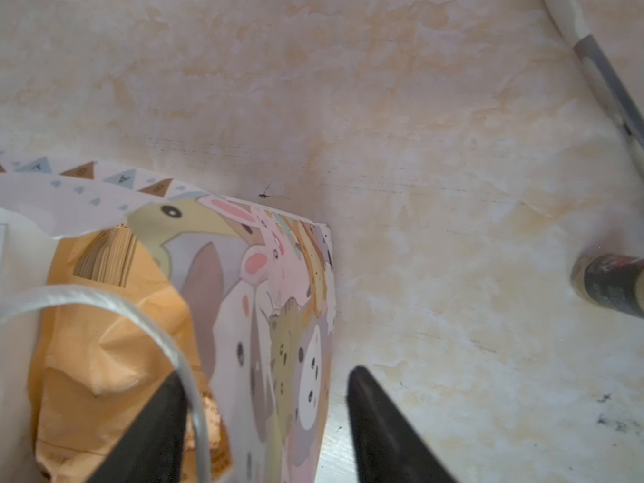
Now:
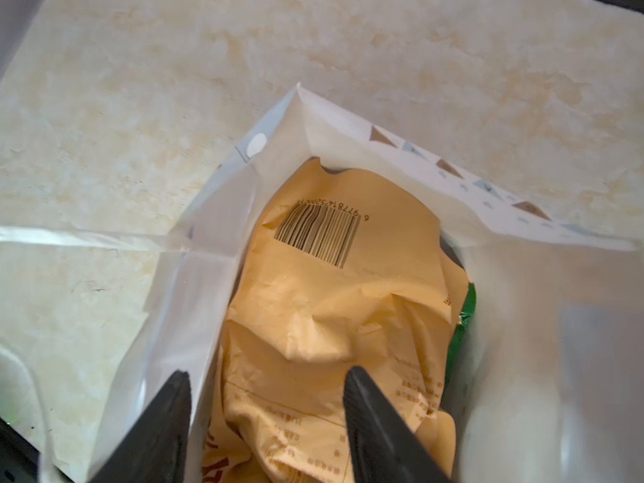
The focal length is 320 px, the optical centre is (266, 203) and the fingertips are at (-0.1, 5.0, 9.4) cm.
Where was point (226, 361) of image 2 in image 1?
[37, 415]
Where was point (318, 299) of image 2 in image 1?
[106, 325]
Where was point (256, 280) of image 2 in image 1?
[63, 320]
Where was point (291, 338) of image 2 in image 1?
[92, 372]
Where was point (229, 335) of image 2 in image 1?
[41, 386]
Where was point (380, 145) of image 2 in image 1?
out of view
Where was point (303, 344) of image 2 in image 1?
[103, 375]
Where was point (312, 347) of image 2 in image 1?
[113, 375]
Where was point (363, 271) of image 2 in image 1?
[146, 283]
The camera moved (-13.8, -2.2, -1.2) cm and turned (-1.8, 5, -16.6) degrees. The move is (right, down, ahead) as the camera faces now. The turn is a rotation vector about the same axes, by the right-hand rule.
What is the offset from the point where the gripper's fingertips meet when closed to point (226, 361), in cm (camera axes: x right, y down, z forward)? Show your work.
Same point in image 1: (37, 415)
Lens distortion: small
Without the rotation = (37, 415) rotated by (1.8, -5, 16.6) degrees = (-58, 335)
Shift in x = -58 - 226 = -284 px
Pixels from centre = -58 - 266 = -324 px
Depth = (focal length * move right - pixels from centre * move ahead) / shift = (320 * (-13.8) - (-324) * (-1.2)) / (-284) = (-4416 - 388.8) / (-284) = -4804.8 / (-284) = 16.9 cm
Right of the camera ≈ -2.1 cm
Down from the camera ≈ 7.8 cm
From the fingertips = (right, down, depth) - fingertips = (-2.1, 7.8, 16.9) - (-0.1, 5.0, 9.4) = (-2.0, 2.8, 7.5) cm
Between the fingers? no
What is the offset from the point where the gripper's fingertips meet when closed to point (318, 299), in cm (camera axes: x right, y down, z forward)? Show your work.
Same point in image 1: (106, 325)
Lens distortion: small
Without the rotation = (106, 325) rotated by (1.8, -5, 16.6) degrees = (43, 263)
Shift in x = 43 - 318 = -275 px
Pixels from centre = 43 - 266 = -223 px
Depth = (focal length * move right - pixels from centre * move ahead) / shift = (320 * (-13.8) - (-223) * (-1.2)) / (-275) = (-4416 - 267.6) / (-275) = -4683.6 / (-275) = 17.0 cm
Right of the camera ≈ 2.8 cm
Down from the camera ≈ 4.8 cm
From the fingertips = (right, down, depth) - fingertips = (2.8, 4.8, 17.0) - (-0.1, 5.0, 9.4) = (2.9, -0.2, 7.6) cm
Between the fingers? no
